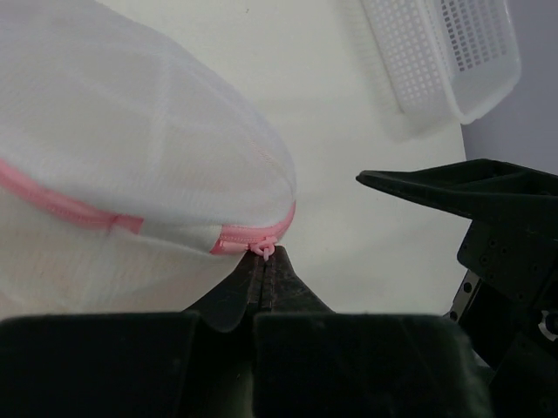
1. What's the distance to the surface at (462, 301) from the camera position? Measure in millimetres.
Depth: 197 mm.
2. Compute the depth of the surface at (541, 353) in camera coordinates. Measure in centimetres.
Maybe 15 cm.
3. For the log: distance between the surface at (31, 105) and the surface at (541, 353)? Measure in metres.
That's roughly 0.37 m.
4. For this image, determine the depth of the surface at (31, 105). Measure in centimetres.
Somewhere near 27 cm.
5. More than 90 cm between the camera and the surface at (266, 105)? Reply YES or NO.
NO.
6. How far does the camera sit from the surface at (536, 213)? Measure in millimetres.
Looks like 130 mm.
